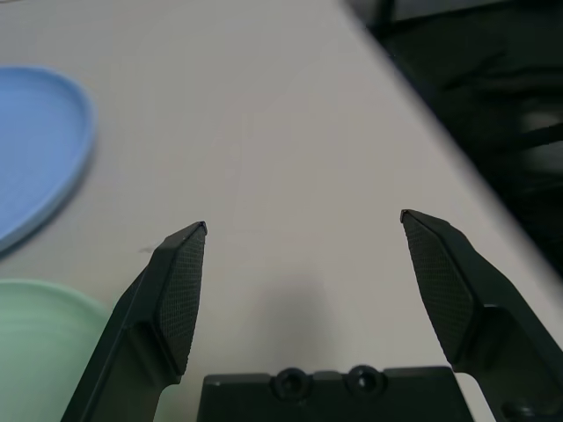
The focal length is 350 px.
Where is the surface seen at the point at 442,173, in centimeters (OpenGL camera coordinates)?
(11.0, 2.5, -23.2)

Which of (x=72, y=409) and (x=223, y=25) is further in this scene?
(x=223, y=25)

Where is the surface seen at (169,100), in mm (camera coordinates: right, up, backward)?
(-90, 92, -285)

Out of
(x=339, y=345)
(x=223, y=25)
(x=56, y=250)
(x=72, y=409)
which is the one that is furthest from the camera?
(x=223, y=25)

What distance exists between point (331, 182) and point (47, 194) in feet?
0.590

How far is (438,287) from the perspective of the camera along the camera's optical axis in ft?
0.319

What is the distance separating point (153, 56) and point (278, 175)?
0.189 meters

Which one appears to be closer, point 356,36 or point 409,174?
point 409,174

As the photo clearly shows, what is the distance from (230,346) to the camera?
171mm

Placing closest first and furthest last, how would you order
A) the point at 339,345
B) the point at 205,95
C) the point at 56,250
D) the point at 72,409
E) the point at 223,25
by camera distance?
the point at 72,409 → the point at 339,345 → the point at 56,250 → the point at 205,95 → the point at 223,25

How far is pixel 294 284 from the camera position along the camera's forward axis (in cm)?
18.9

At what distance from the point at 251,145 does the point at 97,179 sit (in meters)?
0.110

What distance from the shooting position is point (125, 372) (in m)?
0.074

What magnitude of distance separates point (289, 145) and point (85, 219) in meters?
0.146

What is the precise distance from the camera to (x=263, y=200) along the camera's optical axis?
22.3 centimetres

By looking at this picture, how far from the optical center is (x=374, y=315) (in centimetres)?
17.8

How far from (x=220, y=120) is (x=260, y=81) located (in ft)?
0.189

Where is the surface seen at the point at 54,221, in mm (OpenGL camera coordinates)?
(-145, -6, -221)

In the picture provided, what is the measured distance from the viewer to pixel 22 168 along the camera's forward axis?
0.245 m

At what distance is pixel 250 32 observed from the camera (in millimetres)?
339

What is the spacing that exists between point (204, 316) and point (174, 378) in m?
0.091

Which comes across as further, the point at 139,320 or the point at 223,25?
the point at 223,25

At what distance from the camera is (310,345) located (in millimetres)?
171
